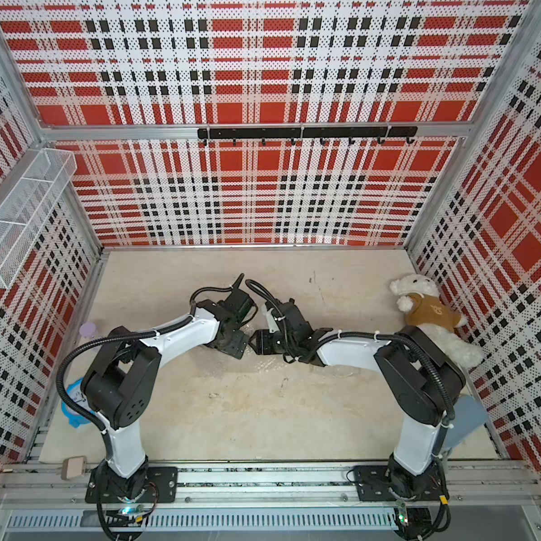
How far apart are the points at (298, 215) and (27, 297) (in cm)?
88.5
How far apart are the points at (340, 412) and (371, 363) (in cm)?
35.9
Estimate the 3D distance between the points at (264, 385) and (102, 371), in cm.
50.6
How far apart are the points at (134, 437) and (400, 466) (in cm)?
51.2
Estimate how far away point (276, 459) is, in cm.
78.7
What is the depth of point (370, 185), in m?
1.080
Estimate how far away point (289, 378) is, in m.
0.916
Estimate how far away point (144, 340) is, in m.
0.521
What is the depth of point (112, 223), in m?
1.190
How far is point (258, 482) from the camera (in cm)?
76.2
